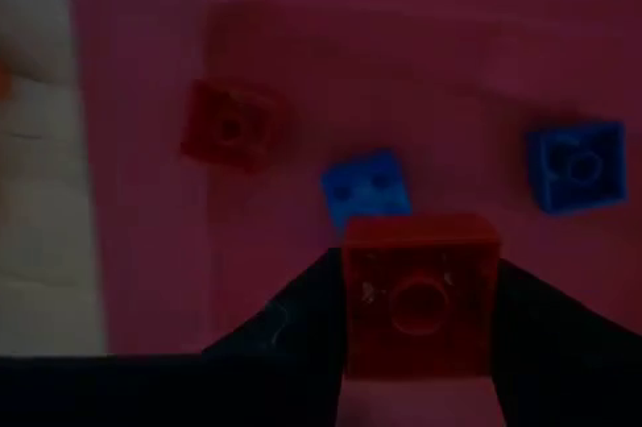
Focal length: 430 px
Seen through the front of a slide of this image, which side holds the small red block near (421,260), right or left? Right.
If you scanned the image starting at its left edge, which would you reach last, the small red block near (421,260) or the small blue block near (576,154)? The small blue block.
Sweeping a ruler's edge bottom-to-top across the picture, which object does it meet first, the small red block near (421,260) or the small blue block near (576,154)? The small red block.
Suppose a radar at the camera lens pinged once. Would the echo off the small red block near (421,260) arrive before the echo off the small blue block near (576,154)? Yes.
